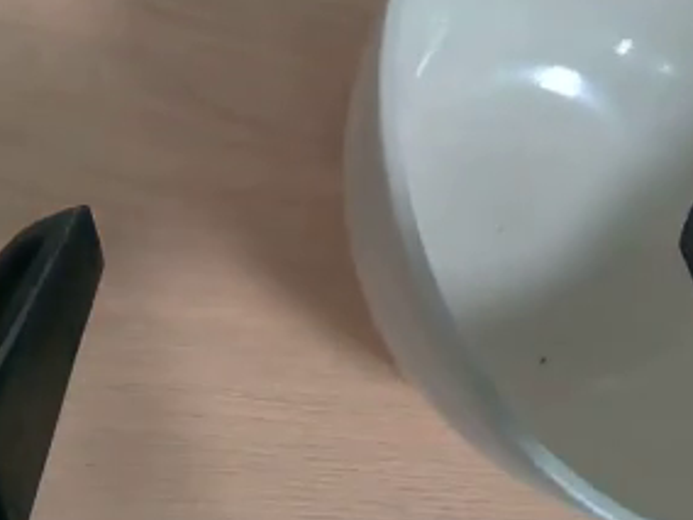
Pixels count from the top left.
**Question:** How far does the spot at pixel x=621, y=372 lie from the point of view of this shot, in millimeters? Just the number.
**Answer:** 188

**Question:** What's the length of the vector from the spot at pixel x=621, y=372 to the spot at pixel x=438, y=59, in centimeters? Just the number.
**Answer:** 8.5

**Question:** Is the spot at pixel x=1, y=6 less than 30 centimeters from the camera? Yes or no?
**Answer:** Yes.

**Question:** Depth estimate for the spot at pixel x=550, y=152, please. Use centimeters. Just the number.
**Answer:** 19.9

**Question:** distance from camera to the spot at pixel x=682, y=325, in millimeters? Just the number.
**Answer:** 195

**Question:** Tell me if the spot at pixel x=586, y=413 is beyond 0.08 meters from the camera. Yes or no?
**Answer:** Yes.

